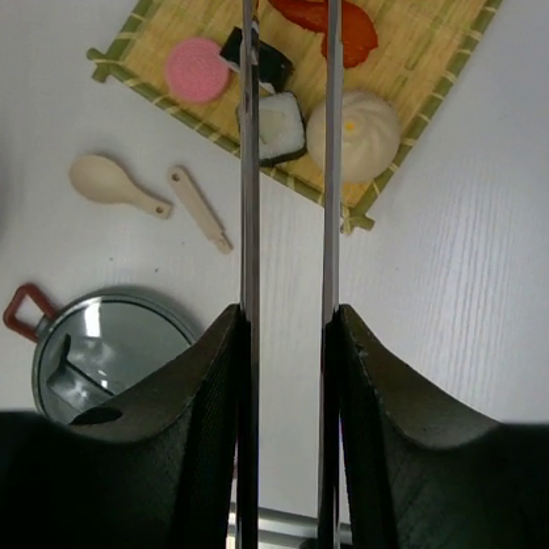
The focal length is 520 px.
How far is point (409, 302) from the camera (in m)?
0.363
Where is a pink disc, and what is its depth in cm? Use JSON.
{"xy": [195, 68], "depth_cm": 34.7}
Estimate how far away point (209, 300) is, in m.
0.380
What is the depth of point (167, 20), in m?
0.352
